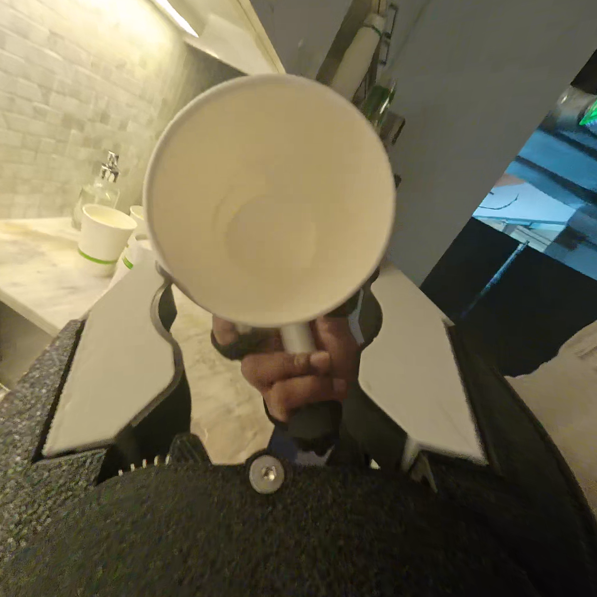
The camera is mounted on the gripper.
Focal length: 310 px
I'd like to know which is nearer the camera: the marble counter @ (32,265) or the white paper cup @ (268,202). The white paper cup.
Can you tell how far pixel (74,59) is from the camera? Approximately 0.476 metres.
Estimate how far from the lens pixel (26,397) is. Approximately 0.064 metres.
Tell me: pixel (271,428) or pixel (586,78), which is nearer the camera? Pixel (271,428).
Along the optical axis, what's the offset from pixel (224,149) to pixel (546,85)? Approximately 1.395 metres.
